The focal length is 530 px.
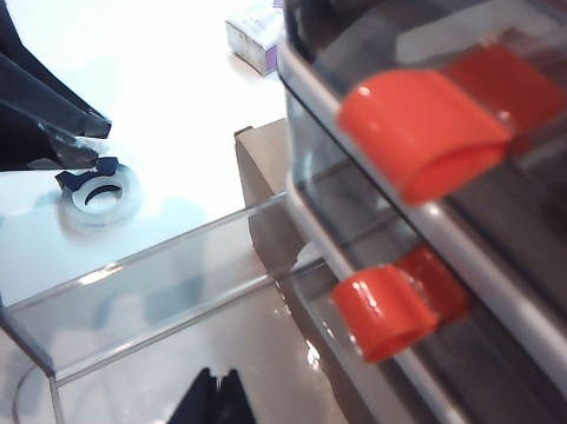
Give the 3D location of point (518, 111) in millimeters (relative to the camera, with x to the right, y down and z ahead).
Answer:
(30, -13, 70)

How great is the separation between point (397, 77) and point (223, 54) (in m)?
0.39

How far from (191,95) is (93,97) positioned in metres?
0.08

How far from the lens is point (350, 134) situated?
0.244ft

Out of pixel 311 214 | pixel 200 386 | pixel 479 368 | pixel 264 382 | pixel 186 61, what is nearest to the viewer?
pixel 200 386

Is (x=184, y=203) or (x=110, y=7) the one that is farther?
(x=110, y=7)

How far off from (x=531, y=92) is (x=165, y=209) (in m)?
0.29

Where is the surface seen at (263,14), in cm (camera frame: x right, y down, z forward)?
(-1.6, -15.4, 41.2)

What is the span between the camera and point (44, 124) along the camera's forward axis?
0.876 ft

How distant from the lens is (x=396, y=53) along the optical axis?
0.09 m

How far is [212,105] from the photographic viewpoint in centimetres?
39.8

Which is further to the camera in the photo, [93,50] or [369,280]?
[93,50]

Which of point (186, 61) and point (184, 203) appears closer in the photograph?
point (184, 203)

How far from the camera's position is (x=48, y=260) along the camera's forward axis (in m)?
0.32

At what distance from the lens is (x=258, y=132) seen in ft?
0.82

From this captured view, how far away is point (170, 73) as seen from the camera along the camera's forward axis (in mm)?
424

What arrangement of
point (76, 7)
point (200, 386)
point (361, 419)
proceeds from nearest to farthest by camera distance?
1. point (200, 386)
2. point (361, 419)
3. point (76, 7)

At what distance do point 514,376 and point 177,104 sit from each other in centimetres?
34.0

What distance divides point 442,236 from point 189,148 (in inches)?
11.79

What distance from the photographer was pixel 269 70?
16.19 inches

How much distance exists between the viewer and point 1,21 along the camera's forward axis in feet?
0.89

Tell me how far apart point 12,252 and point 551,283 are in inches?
12.64

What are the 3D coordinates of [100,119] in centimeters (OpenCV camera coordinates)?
(-10.1, -5.1, 29.4)
